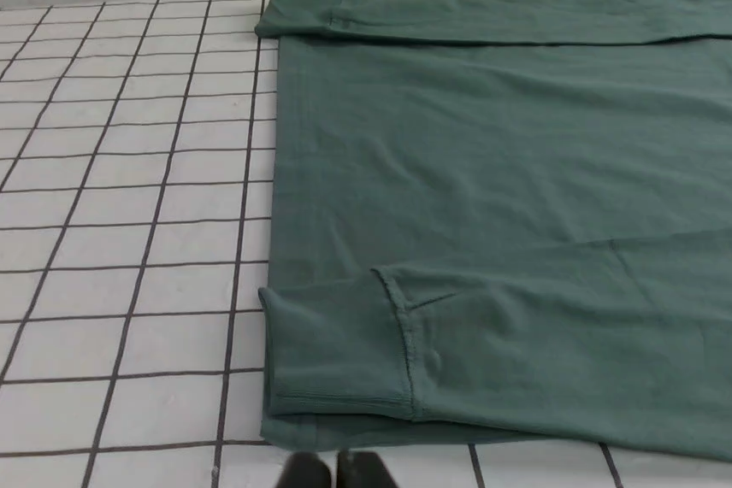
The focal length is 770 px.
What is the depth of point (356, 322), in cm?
34.4
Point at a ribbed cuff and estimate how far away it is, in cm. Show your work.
Position in the image: (337, 358)
Opposite edges: (267, 351), (405, 345)
Span in pixels = √((405 - 267)² + (351 - 345)²) = 138 px
Actual span ≈ 5.9 cm
Depth = focal length · actual span / span in pixels = 770 · 5.9 / 138 = 32.9 cm
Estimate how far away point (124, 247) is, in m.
0.395
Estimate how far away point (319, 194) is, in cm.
42.9
